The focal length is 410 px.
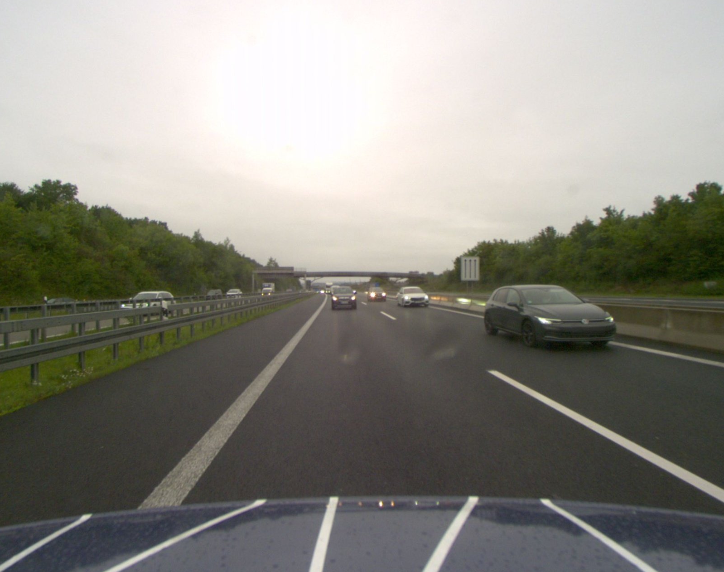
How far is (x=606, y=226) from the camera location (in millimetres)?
54798

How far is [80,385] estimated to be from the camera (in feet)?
22.7

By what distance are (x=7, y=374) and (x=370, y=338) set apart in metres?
9.30

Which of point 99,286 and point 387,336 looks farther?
point 99,286

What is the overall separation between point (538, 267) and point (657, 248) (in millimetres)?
20084

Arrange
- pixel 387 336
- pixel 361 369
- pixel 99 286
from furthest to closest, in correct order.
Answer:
1. pixel 99 286
2. pixel 387 336
3. pixel 361 369

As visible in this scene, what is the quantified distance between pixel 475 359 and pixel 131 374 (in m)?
7.37

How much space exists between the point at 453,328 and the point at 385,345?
4696 mm

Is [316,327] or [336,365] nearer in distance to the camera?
[336,365]

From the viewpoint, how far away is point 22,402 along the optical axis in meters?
5.98

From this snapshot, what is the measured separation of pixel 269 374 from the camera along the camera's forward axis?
803 centimetres

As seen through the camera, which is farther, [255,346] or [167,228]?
[167,228]

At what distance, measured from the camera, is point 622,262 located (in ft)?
162

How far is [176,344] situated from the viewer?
41.9 ft

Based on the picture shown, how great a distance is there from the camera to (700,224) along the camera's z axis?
4059 centimetres

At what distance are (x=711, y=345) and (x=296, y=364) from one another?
27.8 ft

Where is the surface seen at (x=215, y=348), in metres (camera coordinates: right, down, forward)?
(-4.34, 1.83, 11.81)

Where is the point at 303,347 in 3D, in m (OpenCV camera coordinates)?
(-1.68, 1.72, 11.37)

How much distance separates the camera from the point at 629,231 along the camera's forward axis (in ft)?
160

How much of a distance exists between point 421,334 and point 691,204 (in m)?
45.8

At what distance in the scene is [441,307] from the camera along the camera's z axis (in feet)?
95.1

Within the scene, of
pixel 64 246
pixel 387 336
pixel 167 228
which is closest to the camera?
pixel 387 336

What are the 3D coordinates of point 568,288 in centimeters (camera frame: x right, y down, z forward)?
(2729, 35, 5720)
